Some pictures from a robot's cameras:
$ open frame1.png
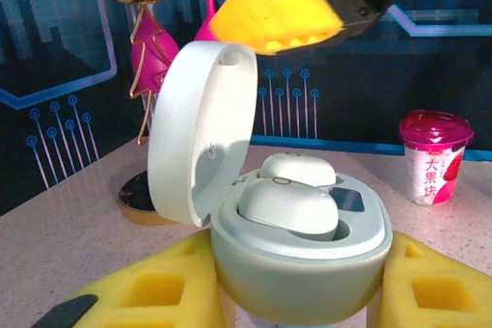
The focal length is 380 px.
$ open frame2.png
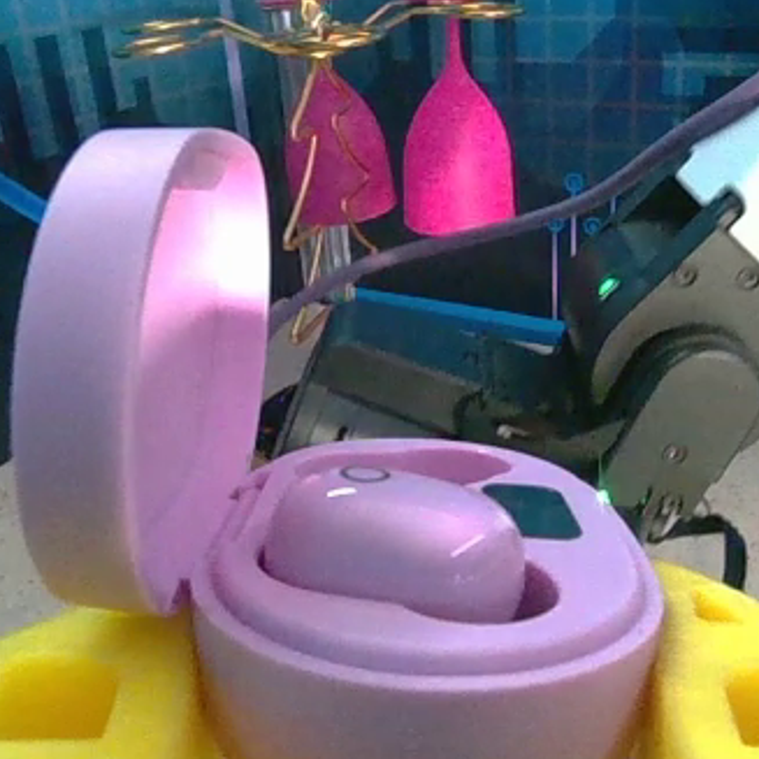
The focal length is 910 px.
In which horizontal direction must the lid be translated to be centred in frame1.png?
left
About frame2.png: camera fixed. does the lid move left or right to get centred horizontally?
right
